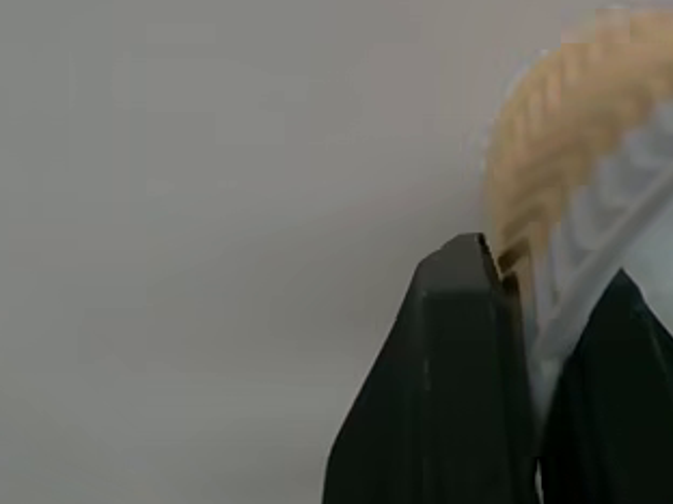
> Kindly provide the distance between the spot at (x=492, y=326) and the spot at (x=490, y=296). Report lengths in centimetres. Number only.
0.3
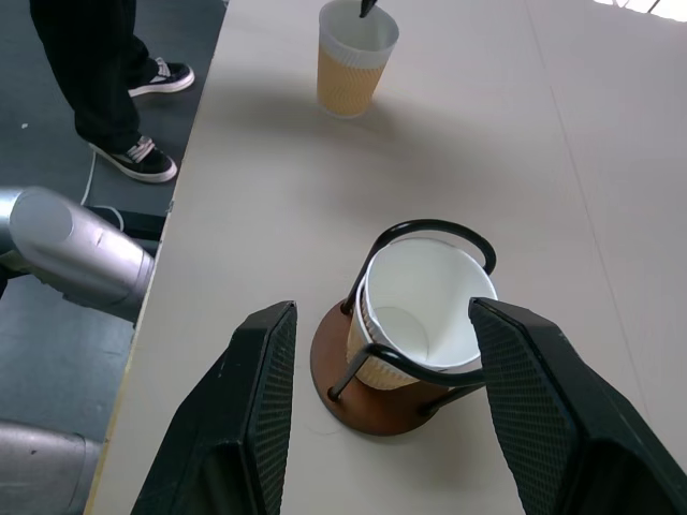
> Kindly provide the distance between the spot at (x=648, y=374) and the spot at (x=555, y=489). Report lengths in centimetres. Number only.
36.5
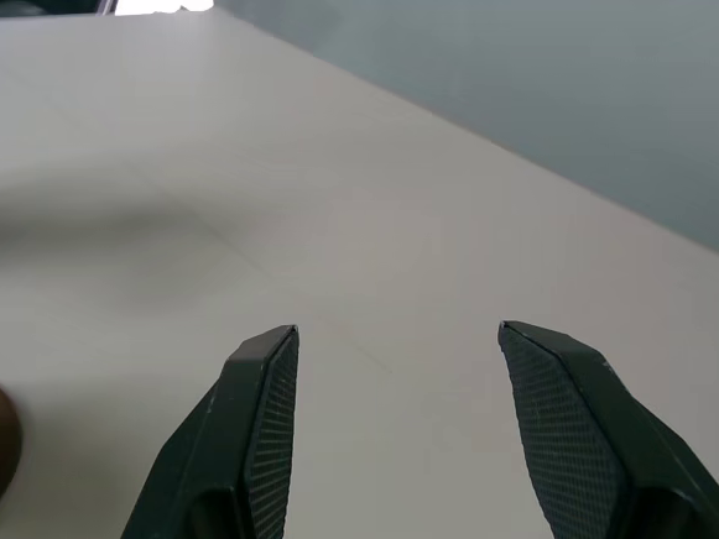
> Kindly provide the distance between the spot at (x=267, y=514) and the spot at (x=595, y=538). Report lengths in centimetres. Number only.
4.5
